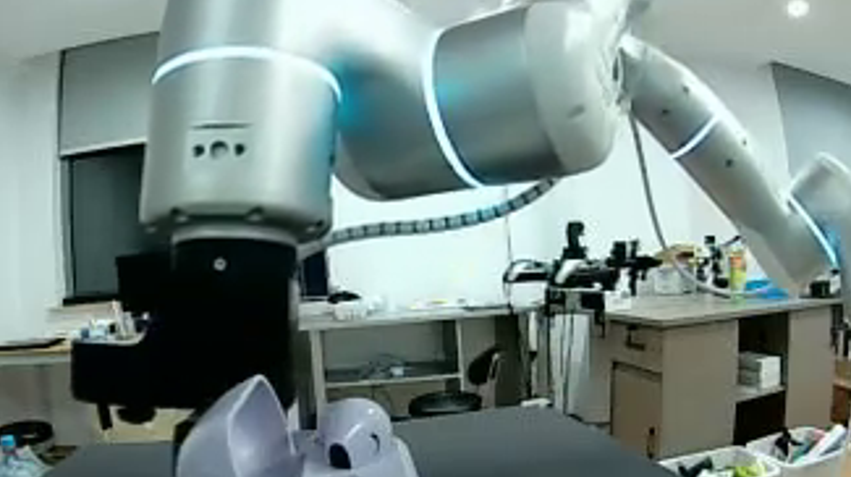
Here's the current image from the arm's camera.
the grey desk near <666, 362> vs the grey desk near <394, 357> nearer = the grey desk near <666, 362>
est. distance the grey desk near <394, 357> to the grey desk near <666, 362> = 147.4 centimetres
